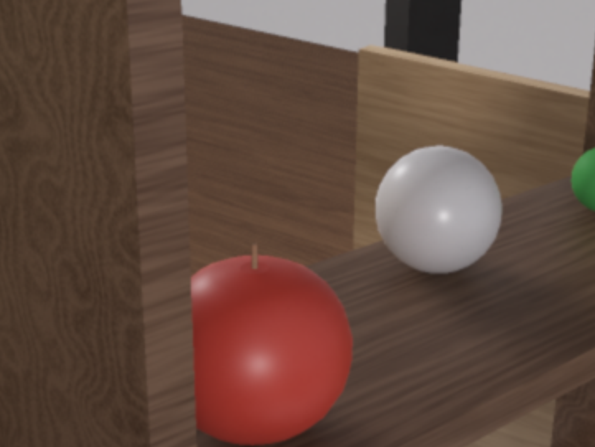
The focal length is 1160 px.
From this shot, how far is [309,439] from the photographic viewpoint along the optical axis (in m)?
0.47

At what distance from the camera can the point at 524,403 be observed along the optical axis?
1.700ft

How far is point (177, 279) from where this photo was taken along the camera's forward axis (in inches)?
14.52

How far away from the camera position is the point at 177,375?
1.252ft

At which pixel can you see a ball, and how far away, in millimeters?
(439,210), 577 millimeters

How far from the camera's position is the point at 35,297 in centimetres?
42.7

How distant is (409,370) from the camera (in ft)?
1.72
